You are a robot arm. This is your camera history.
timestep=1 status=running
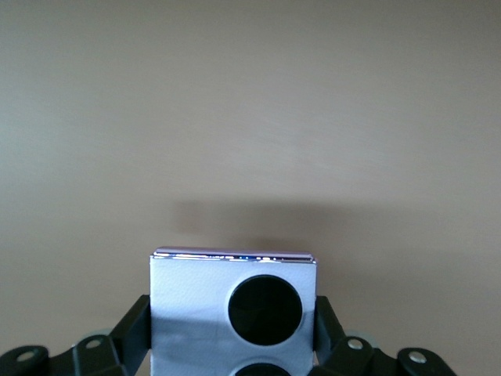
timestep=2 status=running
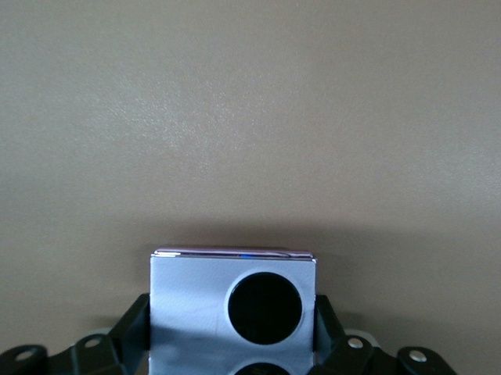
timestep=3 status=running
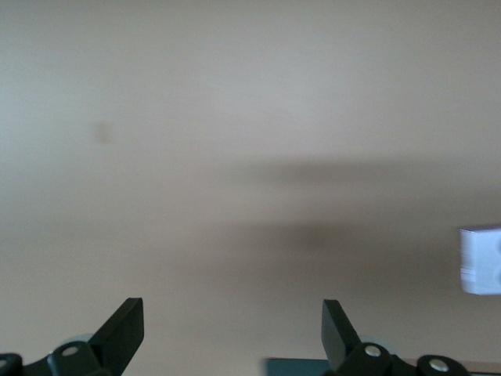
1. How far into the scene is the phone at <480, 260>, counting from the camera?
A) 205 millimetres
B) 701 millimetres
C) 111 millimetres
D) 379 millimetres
D
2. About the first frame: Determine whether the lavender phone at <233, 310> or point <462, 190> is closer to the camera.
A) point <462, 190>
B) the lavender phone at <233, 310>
B
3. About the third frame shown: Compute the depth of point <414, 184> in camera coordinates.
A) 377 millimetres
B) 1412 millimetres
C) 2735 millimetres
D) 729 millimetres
A
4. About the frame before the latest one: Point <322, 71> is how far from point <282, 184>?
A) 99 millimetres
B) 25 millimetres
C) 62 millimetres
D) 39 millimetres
C
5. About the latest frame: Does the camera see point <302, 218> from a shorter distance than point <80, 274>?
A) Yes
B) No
A
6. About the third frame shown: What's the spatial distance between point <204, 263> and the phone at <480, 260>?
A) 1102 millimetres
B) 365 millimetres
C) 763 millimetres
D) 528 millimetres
B
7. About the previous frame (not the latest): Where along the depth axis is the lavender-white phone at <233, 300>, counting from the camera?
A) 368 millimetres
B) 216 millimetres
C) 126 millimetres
C
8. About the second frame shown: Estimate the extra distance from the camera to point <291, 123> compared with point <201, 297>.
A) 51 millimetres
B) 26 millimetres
B
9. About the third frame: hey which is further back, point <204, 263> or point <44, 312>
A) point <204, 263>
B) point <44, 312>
B
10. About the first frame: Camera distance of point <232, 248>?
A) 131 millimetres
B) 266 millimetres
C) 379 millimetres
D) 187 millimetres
B
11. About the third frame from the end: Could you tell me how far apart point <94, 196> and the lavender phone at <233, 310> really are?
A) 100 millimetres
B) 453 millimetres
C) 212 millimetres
C
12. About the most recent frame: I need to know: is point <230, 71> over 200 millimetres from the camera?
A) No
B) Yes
B
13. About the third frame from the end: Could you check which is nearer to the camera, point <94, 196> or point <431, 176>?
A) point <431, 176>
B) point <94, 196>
A
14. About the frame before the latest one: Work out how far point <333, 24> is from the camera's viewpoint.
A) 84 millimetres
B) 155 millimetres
B
